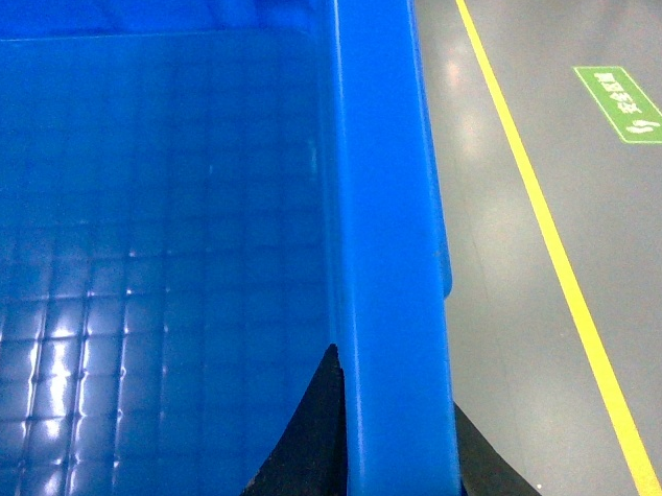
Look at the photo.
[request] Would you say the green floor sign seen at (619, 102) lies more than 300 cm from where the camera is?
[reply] No.
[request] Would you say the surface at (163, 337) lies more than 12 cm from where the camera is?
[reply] Yes.
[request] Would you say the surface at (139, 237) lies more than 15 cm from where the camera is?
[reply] Yes.
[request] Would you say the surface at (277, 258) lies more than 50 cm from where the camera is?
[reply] No.
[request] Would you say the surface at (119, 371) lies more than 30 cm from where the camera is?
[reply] No.
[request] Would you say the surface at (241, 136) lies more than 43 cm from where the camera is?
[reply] No.
